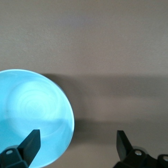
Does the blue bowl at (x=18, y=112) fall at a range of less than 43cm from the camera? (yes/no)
Yes.

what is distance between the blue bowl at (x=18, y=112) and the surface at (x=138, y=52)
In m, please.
Roughly 0.189m.

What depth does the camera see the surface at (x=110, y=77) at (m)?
Roughly 0.188m.

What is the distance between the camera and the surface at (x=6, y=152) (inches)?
Roughly 4.2in.

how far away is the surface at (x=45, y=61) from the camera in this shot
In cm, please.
Roughly 18.8cm.

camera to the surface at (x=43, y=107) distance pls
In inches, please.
Roughly 7.6in.

